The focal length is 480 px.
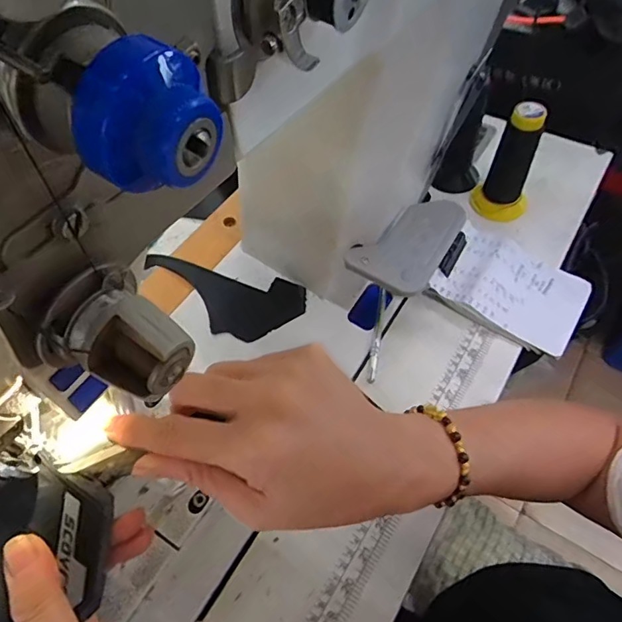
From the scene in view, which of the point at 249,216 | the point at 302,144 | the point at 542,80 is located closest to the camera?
the point at 302,144

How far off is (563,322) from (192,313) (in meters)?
0.366

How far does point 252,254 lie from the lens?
515mm

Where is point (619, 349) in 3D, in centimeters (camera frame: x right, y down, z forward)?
(82.8, 10.4, 130.2)

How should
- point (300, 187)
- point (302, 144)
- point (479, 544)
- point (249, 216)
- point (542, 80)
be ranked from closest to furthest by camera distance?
point (302, 144), point (300, 187), point (249, 216), point (479, 544), point (542, 80)

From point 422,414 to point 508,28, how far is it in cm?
68.2

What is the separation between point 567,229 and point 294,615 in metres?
0.535

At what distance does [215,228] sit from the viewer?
1.761ft

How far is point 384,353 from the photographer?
0.472 m

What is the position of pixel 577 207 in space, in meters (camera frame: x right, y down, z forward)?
(0.318, -0.123, 0.577)

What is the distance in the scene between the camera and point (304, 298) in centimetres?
50.0

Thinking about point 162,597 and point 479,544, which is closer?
point 162,597

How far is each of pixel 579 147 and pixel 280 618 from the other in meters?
0.720

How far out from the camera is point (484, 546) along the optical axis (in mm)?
548

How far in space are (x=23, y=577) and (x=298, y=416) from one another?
0.129 m

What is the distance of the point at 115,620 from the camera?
34.1cm

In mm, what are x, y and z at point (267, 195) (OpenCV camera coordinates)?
(-38, -102, 427)

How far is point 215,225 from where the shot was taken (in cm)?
53.9

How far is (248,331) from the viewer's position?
46.8 cm

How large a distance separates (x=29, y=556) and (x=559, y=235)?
644 millimetres

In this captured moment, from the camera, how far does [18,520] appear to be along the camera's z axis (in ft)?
0.689

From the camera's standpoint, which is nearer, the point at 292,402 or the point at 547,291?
the point at 292,402

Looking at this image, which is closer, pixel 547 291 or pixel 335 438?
pixel 335 438
